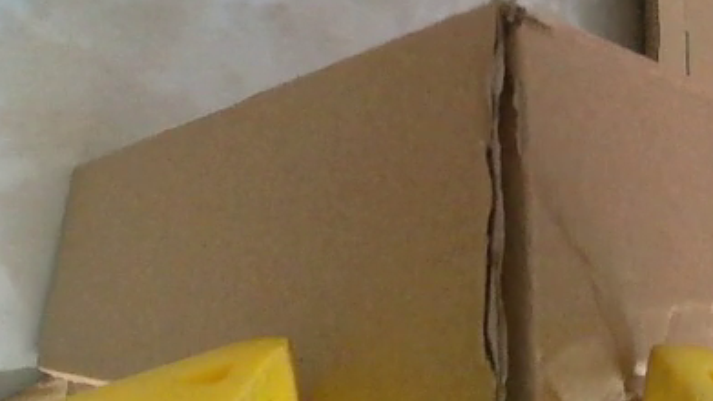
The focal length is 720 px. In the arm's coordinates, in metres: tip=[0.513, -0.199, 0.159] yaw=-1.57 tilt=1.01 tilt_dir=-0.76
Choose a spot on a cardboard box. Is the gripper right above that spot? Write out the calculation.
Cardboard box: pixel (471, 214)
Where the gripper would land: (471, 377)
Offset right in the picture ≈ -0.006 m
Offset up in the picture ≈ 0.021 m
Picture right, in the arm's axes = (cos(yaw), sin(yaw)) = (cos(-1.57), sin(-1.57)) = (0.001, -1.000)
Picture up, in the arm's axes = (-sin(yaw), cos(yaw)) = (1.000, 0.001)
Move = offset right × picture right + offset up × picture up = -0.006 × (0.001, -1.000) + 0.021 × (1.000, 0.001) = (0.021, 0.006) m
New position = tip + move = (0.513, -0.199) + (0.021, 0.006) = (0.534, -0.193) m
Length of the move = √(0.021² + 0.006²) = 0.022 m
Lined up (within 0.02 m)? 0.022 ≥ 0.02, so no
